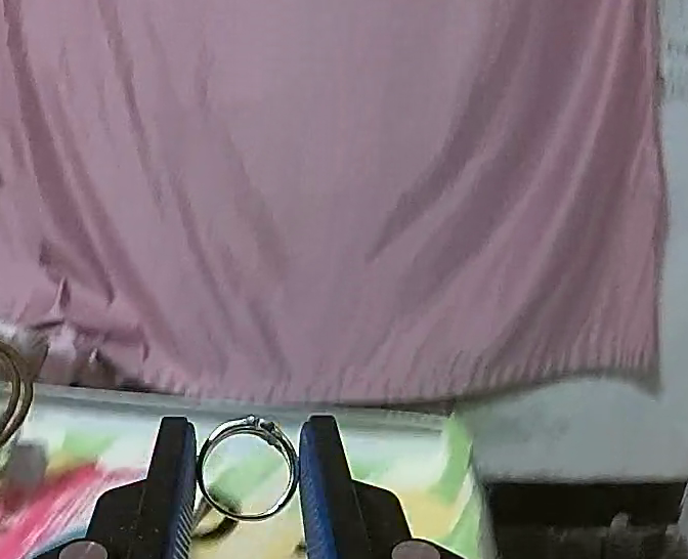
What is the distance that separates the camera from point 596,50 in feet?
3.43

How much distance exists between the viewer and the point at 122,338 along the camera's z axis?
129.6 cm

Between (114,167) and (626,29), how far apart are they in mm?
1049

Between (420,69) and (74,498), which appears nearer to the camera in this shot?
(74,498)

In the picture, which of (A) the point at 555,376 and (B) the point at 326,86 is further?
(A) the point at 555,376

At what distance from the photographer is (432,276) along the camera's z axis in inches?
47.53

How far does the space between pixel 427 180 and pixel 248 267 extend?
0.39m

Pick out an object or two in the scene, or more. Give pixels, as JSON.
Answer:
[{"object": "thin silver ring", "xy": [247, 468]}]

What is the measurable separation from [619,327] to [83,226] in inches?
44.64

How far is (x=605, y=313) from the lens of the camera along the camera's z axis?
1181mm

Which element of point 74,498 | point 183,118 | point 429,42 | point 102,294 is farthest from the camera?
point 102,294

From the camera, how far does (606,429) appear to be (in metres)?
1.27

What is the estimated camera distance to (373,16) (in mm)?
1073

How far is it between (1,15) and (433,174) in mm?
972

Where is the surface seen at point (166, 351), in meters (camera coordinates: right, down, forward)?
(-0.381, 0.157, 1.316)

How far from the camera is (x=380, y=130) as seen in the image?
1.14 metres

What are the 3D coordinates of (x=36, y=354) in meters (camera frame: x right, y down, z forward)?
(-0.543, 0.136, 1.020)

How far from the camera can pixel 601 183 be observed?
3.624ft
